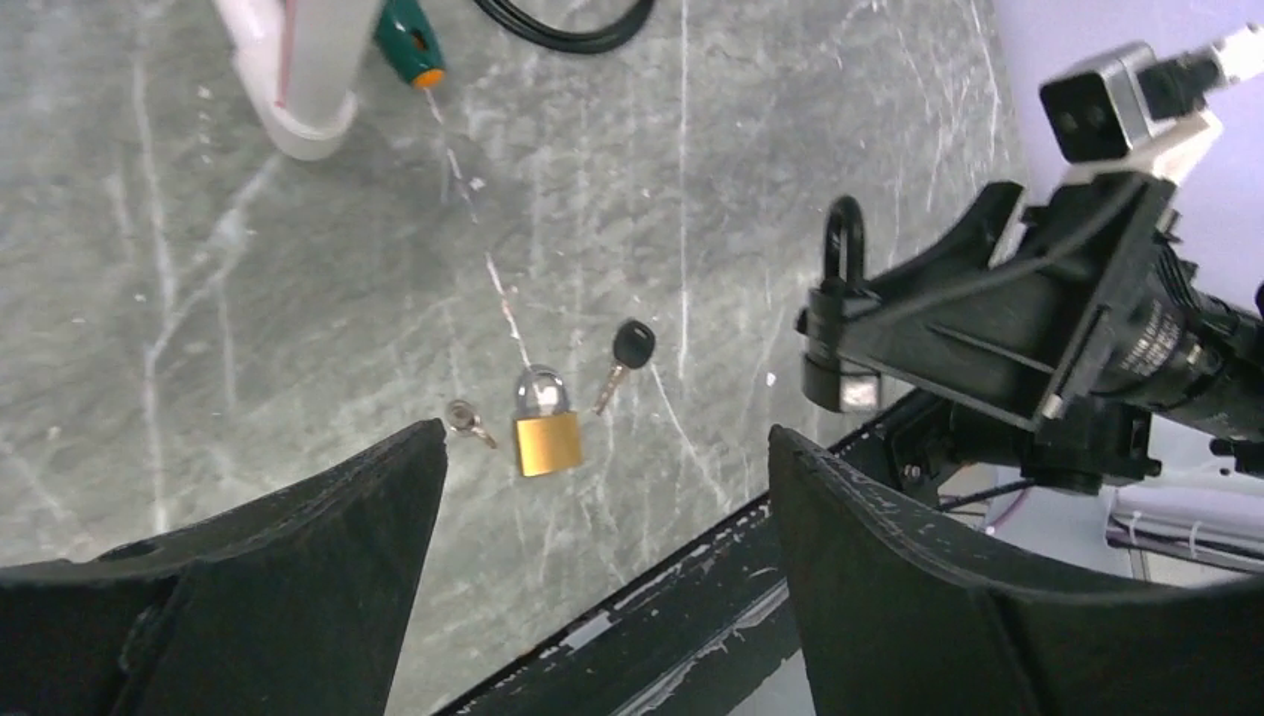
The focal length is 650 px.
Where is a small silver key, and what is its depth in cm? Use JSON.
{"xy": [462, 416], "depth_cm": 34.6}
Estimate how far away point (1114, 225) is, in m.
0.233
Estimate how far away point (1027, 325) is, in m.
0.249
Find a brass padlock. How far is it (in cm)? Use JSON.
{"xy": [546, 421], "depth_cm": 36.1}
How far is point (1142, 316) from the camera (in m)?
0.253
